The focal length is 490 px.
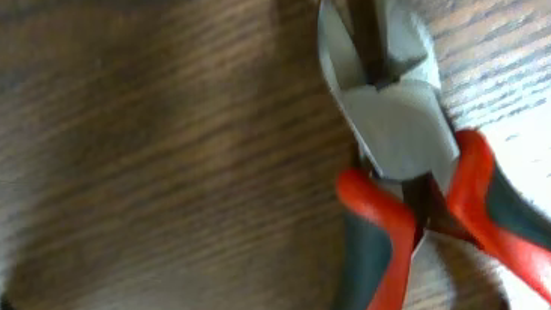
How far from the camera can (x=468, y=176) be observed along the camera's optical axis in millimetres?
80

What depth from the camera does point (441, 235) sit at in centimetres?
9.2

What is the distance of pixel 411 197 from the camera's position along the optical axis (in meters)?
0.086

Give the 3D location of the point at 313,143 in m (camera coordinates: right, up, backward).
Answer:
(0.007, 0.002, -0.085)

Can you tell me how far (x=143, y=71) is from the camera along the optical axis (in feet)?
0.260

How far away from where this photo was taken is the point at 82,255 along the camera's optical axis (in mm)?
91

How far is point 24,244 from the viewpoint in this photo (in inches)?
3.53

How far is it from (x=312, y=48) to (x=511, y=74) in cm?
3.3

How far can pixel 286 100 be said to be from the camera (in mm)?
82

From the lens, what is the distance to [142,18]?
0.251 feet

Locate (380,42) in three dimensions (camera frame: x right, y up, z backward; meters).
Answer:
(0.017, 0.018, -0.079)

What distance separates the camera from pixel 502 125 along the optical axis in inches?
3.35

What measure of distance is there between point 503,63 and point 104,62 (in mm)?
65

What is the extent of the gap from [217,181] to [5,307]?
5.1cm

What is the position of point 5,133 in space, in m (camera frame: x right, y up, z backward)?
(-0.047, 0.004, -0.082)

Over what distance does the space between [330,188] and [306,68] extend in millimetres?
22

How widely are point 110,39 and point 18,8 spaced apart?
15mm

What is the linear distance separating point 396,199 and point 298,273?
25 mm
